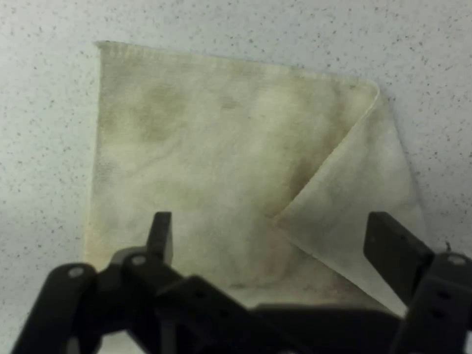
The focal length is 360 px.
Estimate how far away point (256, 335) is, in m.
0.076
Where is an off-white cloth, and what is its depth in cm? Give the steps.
Pixel: (247, 145)
Edges: (95, 161), (419, 206)
Apparent span = sqrt((419 - 95)^2 + (206 - 161)^2) = 327 px
Real span ≈ 22.0 cm
Distance from the camera = focal length * real span / apparent span = 360 * 22.0 / 327 = 24.2 cm
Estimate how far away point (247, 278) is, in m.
0.254
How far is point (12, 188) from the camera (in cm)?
24.2
